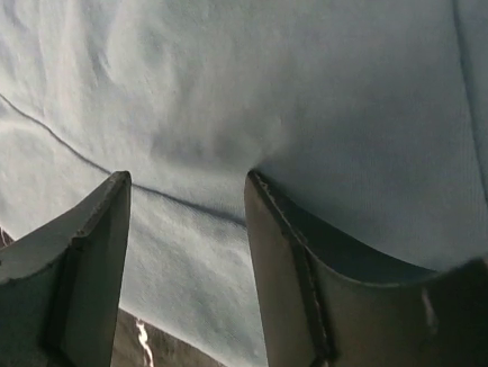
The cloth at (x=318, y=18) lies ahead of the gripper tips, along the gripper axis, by 1.6cm.
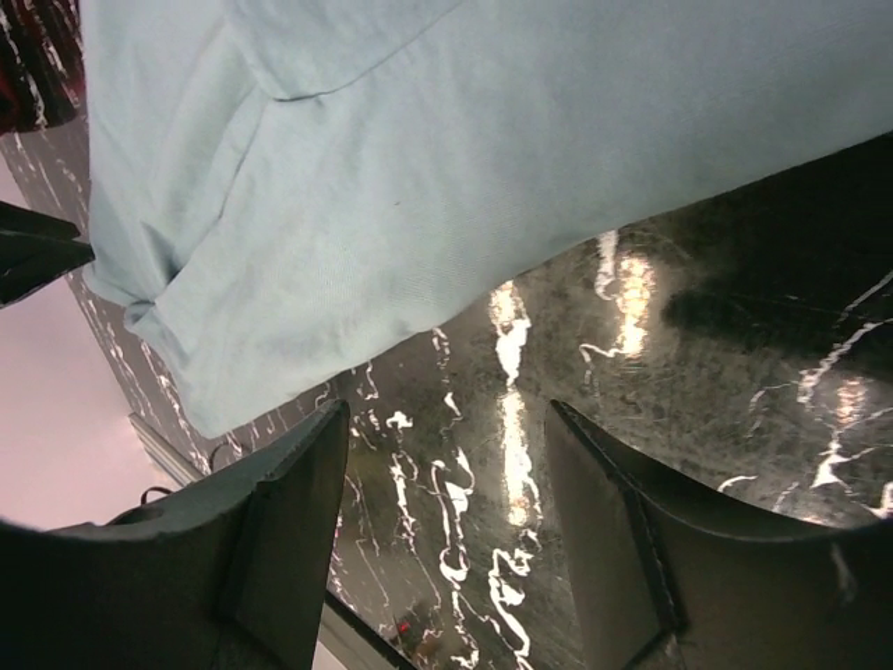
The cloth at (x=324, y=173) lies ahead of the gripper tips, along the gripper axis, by 11.1cm.
